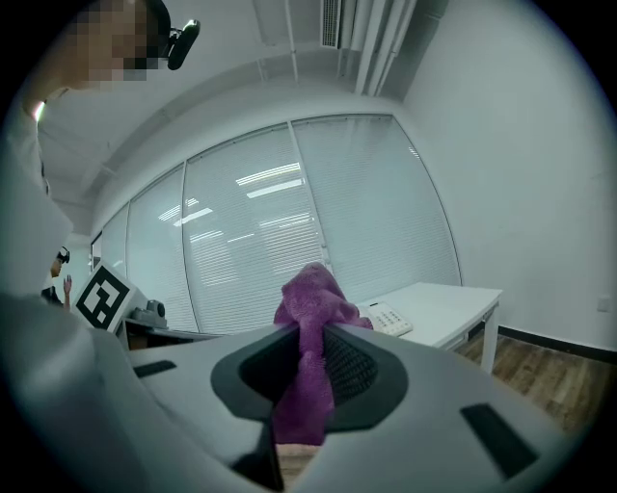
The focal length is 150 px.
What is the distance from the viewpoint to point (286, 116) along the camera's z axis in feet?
3.48

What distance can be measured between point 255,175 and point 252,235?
0.48 meters

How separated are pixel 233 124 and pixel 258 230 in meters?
1.16

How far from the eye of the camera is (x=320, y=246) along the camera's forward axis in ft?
3.08

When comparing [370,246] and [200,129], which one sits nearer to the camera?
[370,246]

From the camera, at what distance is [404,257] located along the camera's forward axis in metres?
0.91

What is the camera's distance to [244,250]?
3.116ft

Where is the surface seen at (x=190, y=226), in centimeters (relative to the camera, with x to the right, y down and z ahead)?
(-96.3, -16.3, 98.0)

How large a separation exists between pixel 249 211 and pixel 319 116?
107.2cm

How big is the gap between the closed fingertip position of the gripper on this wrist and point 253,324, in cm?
99.2

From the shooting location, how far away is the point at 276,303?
0.90 m

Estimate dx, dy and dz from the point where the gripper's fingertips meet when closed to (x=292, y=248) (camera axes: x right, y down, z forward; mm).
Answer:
(-103, -39, 841)

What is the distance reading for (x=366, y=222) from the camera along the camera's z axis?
37.52 inches

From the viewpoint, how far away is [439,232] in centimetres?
91.5

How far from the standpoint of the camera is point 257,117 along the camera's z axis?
42.37 inches

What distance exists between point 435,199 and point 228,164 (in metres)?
1.76

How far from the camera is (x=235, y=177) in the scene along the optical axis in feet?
3.37

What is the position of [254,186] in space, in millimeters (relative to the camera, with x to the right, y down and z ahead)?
(-416, -458, 1010)

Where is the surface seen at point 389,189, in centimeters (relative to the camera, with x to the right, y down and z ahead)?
(60.8, -43.6, 97.2)

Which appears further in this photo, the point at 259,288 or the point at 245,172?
the point at 245,172

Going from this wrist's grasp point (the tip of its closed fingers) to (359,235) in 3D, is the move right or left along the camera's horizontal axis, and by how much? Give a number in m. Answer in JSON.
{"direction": "right", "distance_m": 0.342}

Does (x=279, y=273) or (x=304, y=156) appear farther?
(x=304, y=156)

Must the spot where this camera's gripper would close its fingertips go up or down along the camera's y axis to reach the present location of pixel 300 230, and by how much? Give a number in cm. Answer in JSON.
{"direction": "up", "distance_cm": 16.2}

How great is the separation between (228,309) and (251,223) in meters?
0.63

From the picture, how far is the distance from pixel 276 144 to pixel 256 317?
134.6 cm
